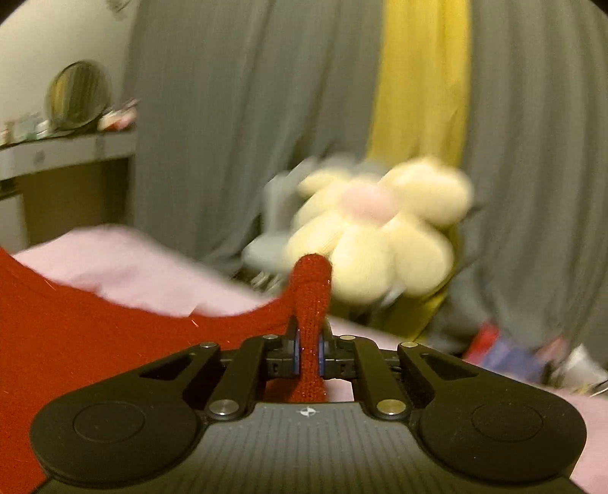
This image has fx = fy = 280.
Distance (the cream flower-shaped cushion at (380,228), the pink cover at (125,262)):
23in
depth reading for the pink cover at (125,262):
17in
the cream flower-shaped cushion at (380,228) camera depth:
27in
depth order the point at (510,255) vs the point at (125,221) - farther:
the point at (125,221)
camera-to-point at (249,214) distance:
43in
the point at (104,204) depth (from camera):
63in
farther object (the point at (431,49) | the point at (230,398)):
the point at (431,49)
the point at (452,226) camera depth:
30in
